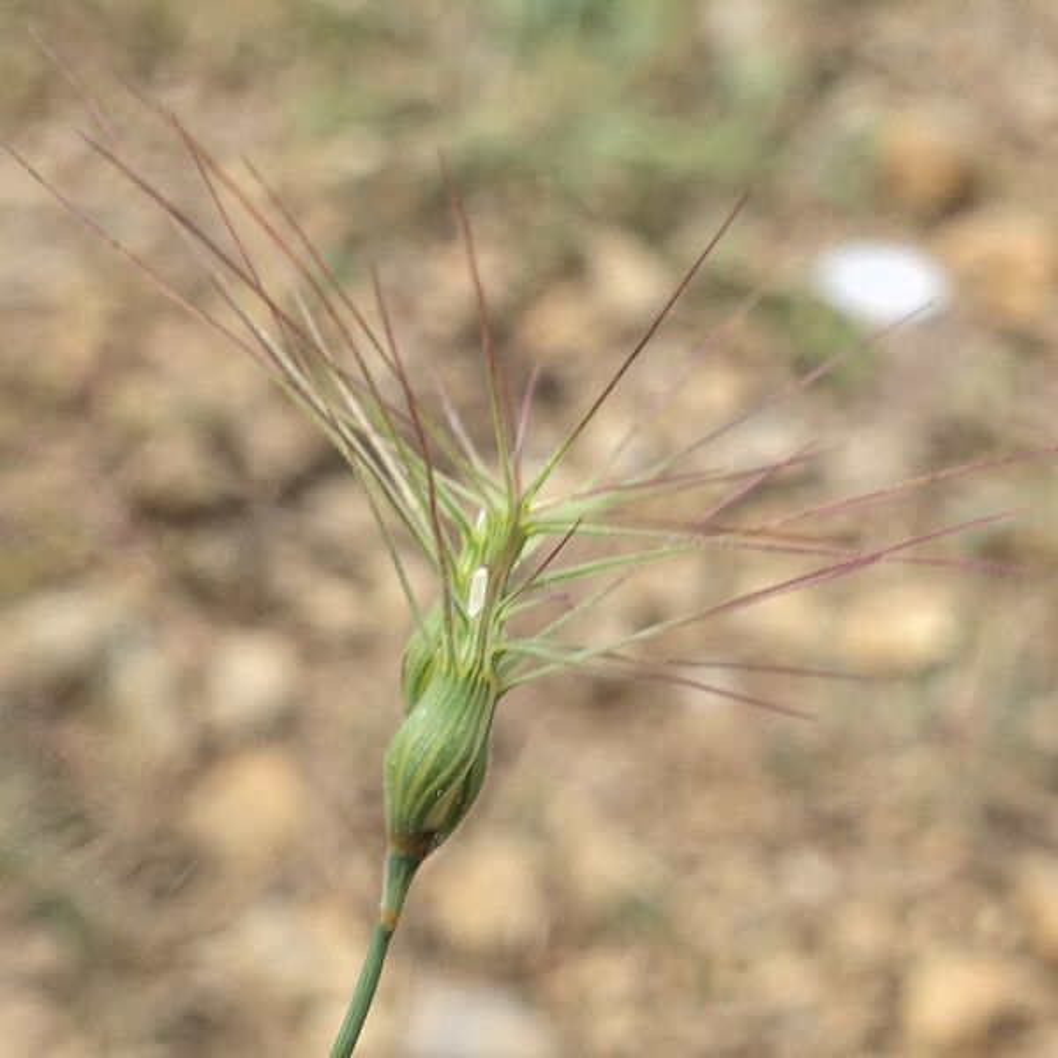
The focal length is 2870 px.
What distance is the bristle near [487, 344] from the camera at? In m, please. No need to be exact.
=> around 0.16 m
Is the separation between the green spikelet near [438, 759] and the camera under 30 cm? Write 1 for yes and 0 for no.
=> 1
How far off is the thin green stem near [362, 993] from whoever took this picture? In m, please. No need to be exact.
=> around 0.15 m
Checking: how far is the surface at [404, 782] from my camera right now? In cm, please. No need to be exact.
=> around 16 cm
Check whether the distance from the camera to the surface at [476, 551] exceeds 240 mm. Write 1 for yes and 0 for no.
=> 0
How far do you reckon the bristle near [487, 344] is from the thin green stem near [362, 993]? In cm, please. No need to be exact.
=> around 4 cm
